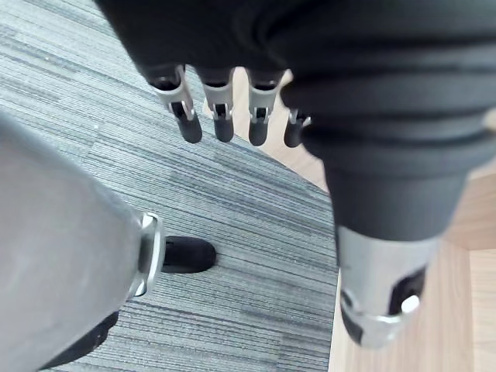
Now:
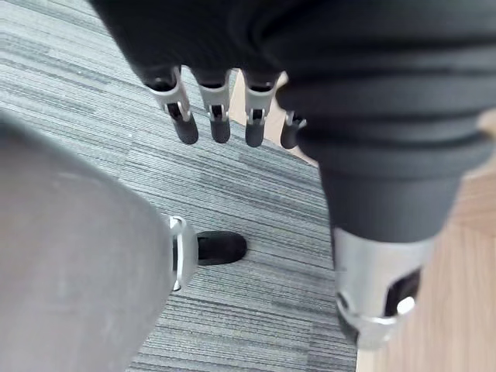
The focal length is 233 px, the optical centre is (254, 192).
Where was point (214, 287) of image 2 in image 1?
[178, 294]
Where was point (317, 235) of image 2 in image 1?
[292, 241]
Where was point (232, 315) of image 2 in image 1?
[196, 324]
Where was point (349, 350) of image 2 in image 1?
[320, 363]
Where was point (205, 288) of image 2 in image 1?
[168, 294]
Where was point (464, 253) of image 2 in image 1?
[438, 264]
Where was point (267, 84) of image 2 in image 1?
on the gripper
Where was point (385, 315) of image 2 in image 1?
on the gripper
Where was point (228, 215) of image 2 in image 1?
[198, 217]
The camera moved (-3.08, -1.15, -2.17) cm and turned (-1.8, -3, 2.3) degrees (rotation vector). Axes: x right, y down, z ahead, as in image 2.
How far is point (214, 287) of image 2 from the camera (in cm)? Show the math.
In image 1: (178, 294)
Lens distortion: small
Without the rotation = (178, 294) rotated by (1.8, 3, -2.3) degrees = (196, 287)
Parallax in x = 196 - 214 = -18 px
Pixels from centre = 196 - 254 = -58 px
Depth = (focal length * move right - pixels from centre * move ahead) / parallax = (233 * (-3.08) - (-58) * (-2.17)) / (-18) = (-717.64 - 125.86) / (-18) = -843.5 / (-18) = 46.9 cm
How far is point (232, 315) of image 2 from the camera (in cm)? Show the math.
In image 1: (196, 324)
Lens distortion: small
Without the rotation = (196, 324) rotated by (1.8, 3, -2.3) degrees = (215, 315)
Parallax in x = 215 - 232 = -17 px
Pixels from centre = 215 - 254 = -39 px
Depth = (focal length * move right - pixels from centre * move ahead) / parallax = (233 * (-3.08) - (-39) * (-2.17)) / (-17) = (-717.64 - 84.63) / (-17) = -802.27 / (-17) = 47.2 cm
